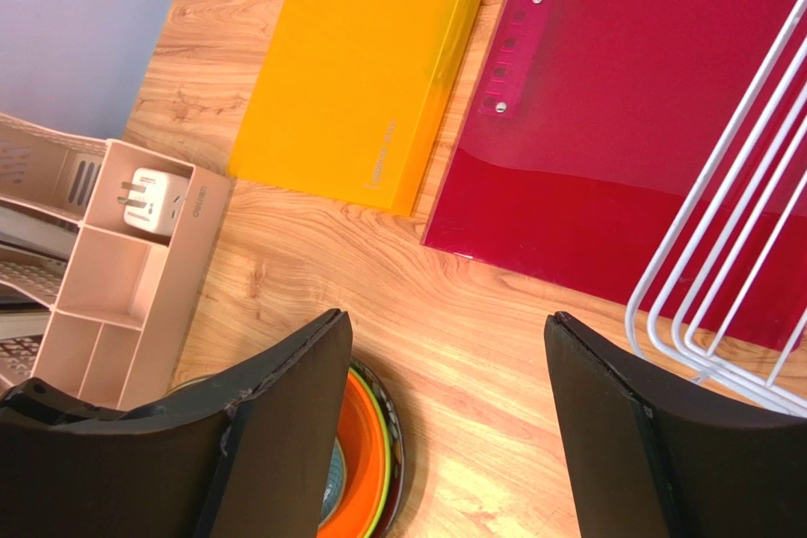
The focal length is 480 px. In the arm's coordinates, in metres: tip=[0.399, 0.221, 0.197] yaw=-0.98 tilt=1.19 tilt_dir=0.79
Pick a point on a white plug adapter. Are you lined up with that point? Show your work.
White plug adapter: pixel (154, 196)
Going straight down, the gripper lands at: (570, 360)
Error right in the image ≈ -0.354 m
Error up in the image ≈ 0.154 m
Image right, in the arm's axes = (cos(yaw), sin(yaw)) = (cos(-0.98), sin(-0.98)) = (0.557, -0.830)
Image up, in the arm's axes = (-sin(yaw), cos(yaw)) = (0.830, 0.557)
Move = error right × image right + error up × image up = -0.354 × (0.557, -0.830) + 0.154 × (0.830, 0.557) = (-0.069, 0.380) m
New position = tip + move = (0.399, 0.221) + (-0.069, 0.380) = (0.330, 0.601) m
Distance to move = √((-0.069)² + 0.380²) = 0.386 m
Lined up (within 0.02 m)? 0.386 ≥ 0.02, so no
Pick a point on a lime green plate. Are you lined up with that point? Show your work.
Lime green plate: pixel (387, 457)
Going straight down, the gripper lands at: (570, 360)
Error right in the image ≈ -0.119 m
Error up in the image ≈ -0.061 m
Image right, in the arm's axes = (cos(yaw), sin(yaw)) = (cos(-0.98), sin(-0.98)) = (0.557, -0.830)
Image up, in the arm's axes = (-sin(yaw), cos(yaw)) = (0.830, 0.557)
Move = error right × image right + error up × image up = -0.119 × (0.557, -0.830) + (-0.061) × (0.830, 0.557) = (-0.117, 0.065) m
New position = tip + move = (0.399, 0.221) + (-0.117, 0.065) = (0.282, 0.286) m
Distance to move = √((-0.117)² + 0.065²) = 0.134 m
Lined up (within 0.02 m)? 0.134 ≥ 0.02, so no
